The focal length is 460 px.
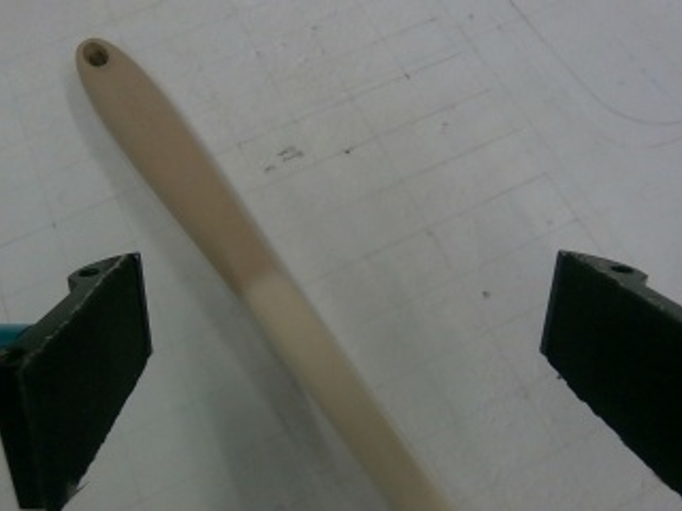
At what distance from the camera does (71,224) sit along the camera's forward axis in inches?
6.17

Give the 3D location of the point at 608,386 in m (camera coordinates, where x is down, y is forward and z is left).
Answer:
(0.024, 0.088, -0.048)

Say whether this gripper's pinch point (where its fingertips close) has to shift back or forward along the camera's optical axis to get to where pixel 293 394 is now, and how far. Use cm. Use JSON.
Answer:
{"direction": "forward", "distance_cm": 3.2}

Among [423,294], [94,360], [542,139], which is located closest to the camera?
[94,360]

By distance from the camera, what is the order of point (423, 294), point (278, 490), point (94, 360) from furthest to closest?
point (423, 294) > point (278, 490) > point (94, 360)

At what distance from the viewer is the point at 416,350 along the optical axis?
151 millimetres

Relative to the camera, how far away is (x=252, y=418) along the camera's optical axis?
0.141 m

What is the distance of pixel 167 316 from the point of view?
149mm

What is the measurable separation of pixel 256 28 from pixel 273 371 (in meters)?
0.137

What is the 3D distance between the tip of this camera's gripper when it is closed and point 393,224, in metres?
0.057

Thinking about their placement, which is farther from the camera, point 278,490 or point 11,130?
point 11,130

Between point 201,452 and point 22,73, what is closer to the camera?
point 201,452

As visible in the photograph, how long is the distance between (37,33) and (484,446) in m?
0.231

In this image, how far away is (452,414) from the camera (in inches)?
5.73

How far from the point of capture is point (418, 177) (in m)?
0.169

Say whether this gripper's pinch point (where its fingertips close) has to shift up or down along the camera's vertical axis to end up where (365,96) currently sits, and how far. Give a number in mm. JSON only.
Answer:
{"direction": "up", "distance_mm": 67}

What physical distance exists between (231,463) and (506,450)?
8.3cm

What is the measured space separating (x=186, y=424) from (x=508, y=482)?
3.84 inches

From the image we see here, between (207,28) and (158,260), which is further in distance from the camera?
(207,28)

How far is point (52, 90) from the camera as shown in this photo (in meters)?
0.173

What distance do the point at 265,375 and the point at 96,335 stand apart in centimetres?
7.8

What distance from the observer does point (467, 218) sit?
0.543 ft

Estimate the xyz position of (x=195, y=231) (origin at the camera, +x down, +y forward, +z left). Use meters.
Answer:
(-0.008, 0.147, 0.048)

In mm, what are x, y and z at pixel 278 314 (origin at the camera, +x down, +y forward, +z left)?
(18, 142, 20)

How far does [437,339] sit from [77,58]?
0.542ft

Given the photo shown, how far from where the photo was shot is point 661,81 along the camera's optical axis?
0.187 m

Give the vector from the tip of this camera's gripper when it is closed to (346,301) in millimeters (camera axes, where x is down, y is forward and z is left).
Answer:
(9, 42, -4)
